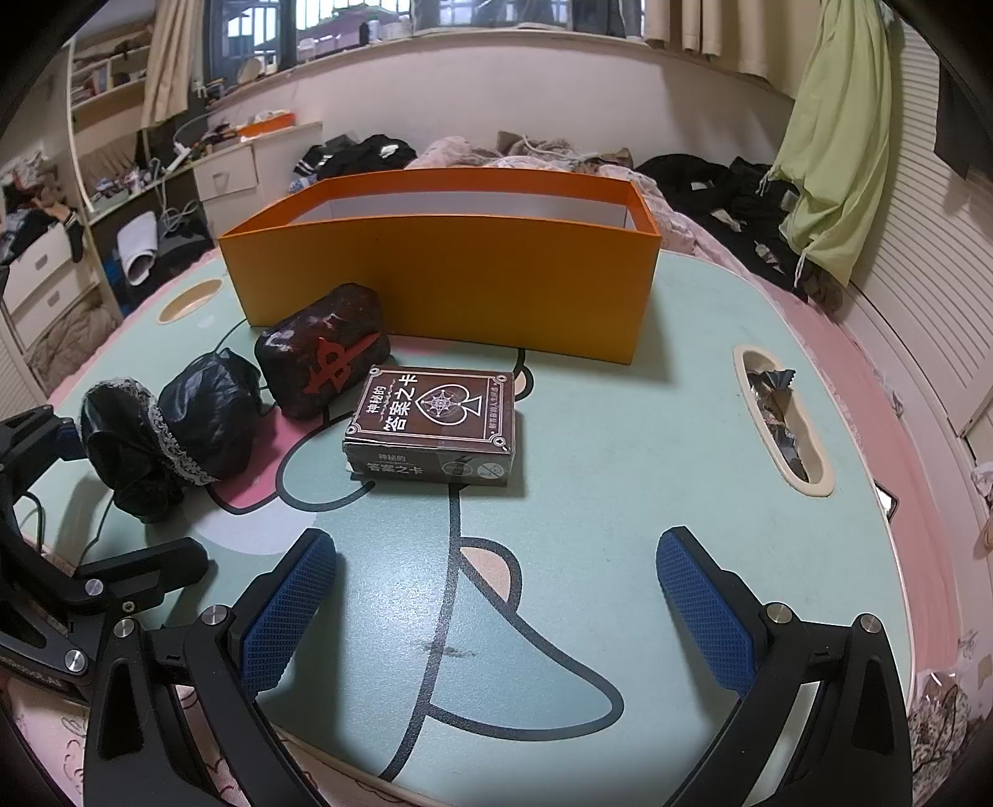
1. What gripper opening do I need for the brown card box located at <429, 424> in cm?
About 6.0 cm.
2. The black pouch located at <322, 348> and the brown card box located at <429, 424>: which one is nearer to the camera?
The brown card box.
3. Distance of the orange box located at <498, 256> from the lens in cm?
About 15.9 cm.
